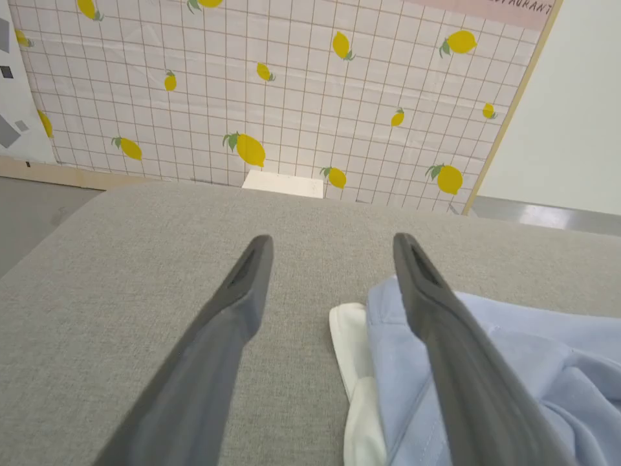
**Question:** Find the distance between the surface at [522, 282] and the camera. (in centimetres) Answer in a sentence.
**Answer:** It's about 32.4 centimetres away.

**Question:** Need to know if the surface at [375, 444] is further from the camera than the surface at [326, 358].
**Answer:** no

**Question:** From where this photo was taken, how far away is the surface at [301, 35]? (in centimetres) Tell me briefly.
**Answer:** Roughly 71.7 centimetres from the viewpoint.

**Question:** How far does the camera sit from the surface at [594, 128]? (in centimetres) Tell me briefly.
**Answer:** Looks like 98.0 centimetres.

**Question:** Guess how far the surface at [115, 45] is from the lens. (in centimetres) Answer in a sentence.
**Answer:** It's about 74.0 centimetres away.

